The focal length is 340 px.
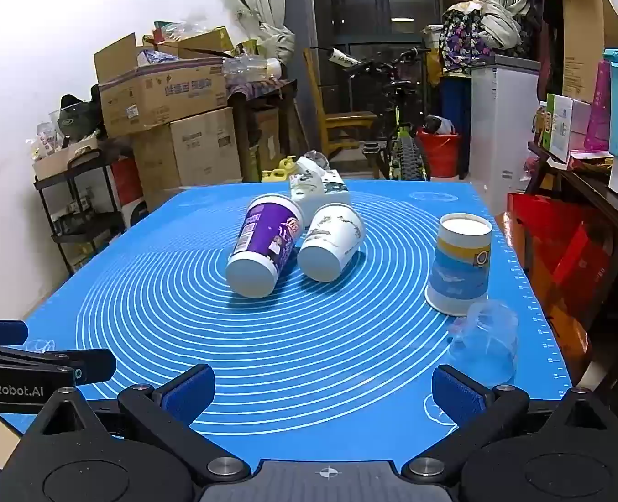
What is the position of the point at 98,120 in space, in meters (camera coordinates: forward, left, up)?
(1.092, 0.832, 0.536)

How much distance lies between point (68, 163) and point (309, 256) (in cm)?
109.9

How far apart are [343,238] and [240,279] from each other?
0.122 m

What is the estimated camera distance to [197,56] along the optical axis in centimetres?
124.4

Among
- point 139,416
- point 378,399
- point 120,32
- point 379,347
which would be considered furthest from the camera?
point 120,32

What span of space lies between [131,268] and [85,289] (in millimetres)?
84

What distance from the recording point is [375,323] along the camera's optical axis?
12.35 inches

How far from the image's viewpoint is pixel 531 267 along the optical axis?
598 mm

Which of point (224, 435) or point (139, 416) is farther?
point (224, 435)

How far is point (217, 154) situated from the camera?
1353mm

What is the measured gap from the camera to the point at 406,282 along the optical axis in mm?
369

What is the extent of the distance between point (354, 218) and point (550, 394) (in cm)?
28.5

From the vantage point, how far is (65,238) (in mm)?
1135

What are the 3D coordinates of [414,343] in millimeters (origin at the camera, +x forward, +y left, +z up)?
(282, -93, -81)

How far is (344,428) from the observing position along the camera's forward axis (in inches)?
8.49

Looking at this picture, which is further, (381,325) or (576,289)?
(576,289)

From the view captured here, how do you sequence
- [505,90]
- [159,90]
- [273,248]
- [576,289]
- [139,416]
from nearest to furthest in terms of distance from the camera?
[139,416]
[273,248]
[576,289]
[159,90]
[505,90]

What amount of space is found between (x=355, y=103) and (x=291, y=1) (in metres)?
1.268

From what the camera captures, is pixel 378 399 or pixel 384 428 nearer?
pixel 384 428

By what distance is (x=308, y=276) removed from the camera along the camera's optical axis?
386 millimetres

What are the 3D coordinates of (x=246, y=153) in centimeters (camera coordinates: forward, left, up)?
(155.0, 29.8, 46.3)

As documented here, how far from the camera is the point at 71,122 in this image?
1.026 meters

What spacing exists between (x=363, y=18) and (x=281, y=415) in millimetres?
3388
